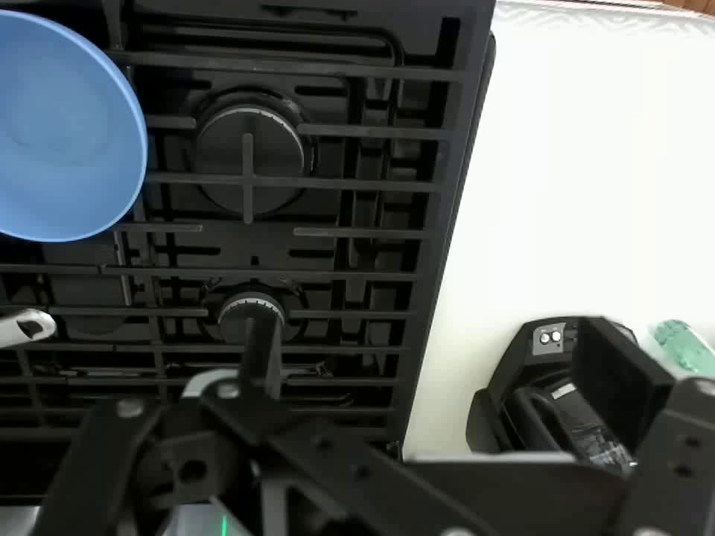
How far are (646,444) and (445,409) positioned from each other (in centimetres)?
67.1

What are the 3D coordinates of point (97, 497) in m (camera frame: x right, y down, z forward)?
(-0.040, 0.036, 0.082)

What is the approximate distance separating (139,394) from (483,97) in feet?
1.646

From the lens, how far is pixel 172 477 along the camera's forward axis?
0.110m

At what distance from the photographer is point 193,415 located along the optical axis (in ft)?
0.365

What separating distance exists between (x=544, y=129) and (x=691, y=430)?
47.3cm

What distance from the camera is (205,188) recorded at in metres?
0.517

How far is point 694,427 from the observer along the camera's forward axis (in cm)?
9.9

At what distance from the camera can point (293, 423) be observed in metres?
0.096

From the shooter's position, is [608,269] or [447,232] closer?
[447,232]

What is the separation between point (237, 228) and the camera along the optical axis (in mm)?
556

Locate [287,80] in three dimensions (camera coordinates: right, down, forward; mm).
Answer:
(-61, -164, 473)

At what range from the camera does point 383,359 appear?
66.5cm

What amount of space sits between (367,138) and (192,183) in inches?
6.61

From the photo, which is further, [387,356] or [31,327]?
[387,356]

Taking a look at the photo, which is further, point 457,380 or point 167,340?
point 457,380

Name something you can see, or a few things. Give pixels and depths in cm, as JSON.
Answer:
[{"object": "green bottle", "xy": [693, 354], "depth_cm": 65.2}]

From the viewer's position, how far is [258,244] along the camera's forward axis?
1.862 ft
